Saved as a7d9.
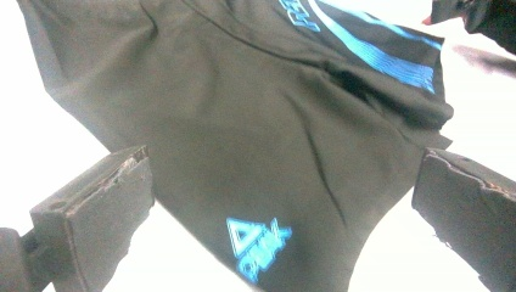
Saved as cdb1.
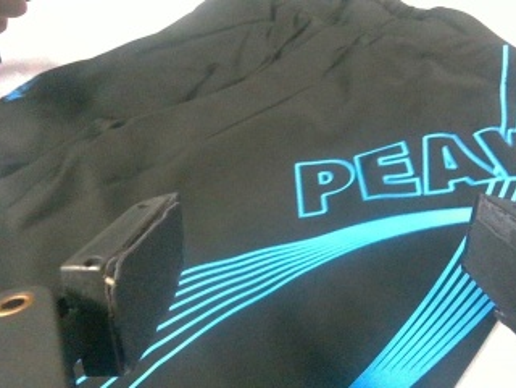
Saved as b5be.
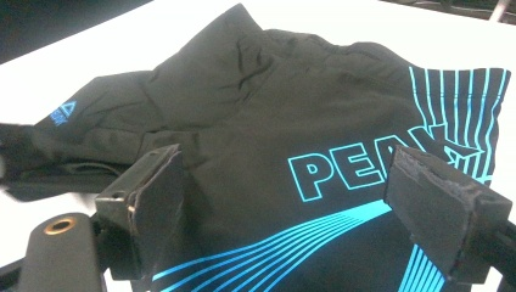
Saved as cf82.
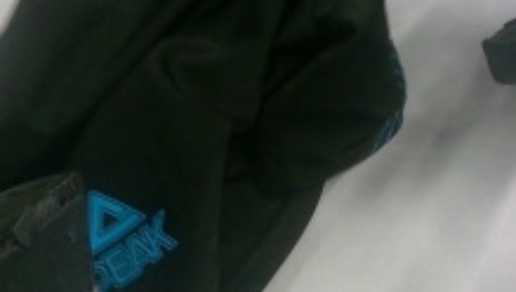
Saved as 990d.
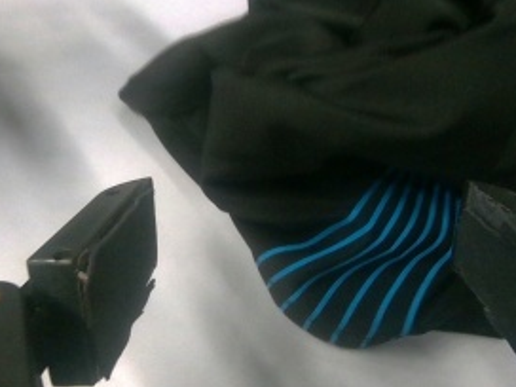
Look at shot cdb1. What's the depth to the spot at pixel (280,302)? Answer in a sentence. Looking through the camera, the spot at pixel (280,302) is about 6.2 in away.
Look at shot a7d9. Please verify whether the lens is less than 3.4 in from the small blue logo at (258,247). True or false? false
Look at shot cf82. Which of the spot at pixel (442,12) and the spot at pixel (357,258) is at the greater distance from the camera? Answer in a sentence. As for the spot at pixel (442,12) and the spot at pixel (357,258), the farther away is the spot at pixel (442,12).
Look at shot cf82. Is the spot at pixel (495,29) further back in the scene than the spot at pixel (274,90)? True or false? true
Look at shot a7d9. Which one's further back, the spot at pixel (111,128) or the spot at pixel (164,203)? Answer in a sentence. When the spot at pixel (111,128) and the spot at pixel (164,203) are compared by camera distance, the farther is the spot at pixel (111,128).
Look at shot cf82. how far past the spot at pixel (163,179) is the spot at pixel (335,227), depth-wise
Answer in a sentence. The offset in depth of the spot at pixel (335,227) relative to the spot at pixel (163,179) is 1.8 in.
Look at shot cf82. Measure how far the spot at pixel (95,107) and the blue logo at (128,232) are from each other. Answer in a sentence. distance from the spot at pixel (95,107) to the blue logo at (128,232) is roughly 1.6 in
